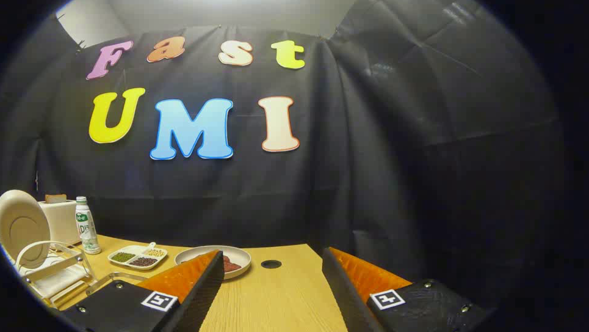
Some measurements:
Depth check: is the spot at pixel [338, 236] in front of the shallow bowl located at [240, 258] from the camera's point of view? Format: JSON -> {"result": false}
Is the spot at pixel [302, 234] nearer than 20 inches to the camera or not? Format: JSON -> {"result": false}
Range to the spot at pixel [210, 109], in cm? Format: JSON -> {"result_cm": 79.3}
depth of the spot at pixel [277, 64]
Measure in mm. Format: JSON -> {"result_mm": 974}
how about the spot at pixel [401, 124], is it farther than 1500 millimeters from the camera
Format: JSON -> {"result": false}
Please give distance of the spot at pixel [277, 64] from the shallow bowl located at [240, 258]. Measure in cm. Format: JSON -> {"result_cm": 106.0}
